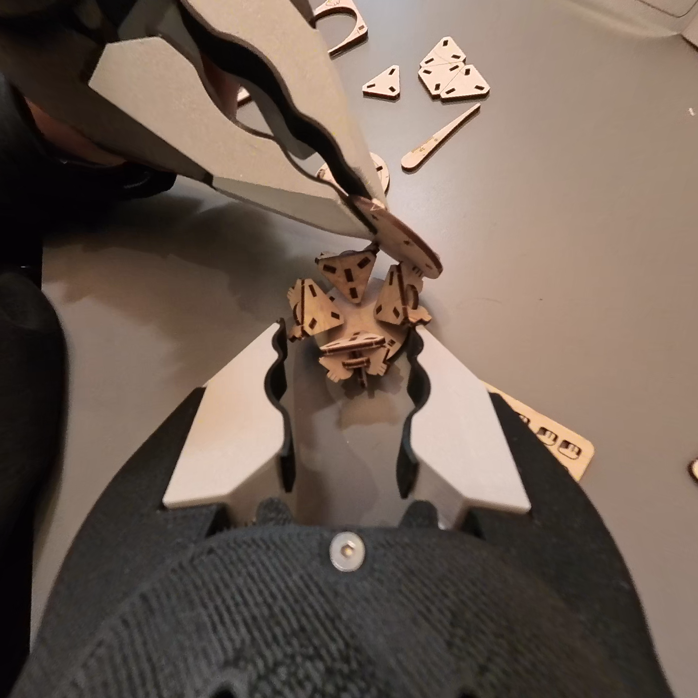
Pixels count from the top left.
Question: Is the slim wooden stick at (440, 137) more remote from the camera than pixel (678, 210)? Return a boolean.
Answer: true

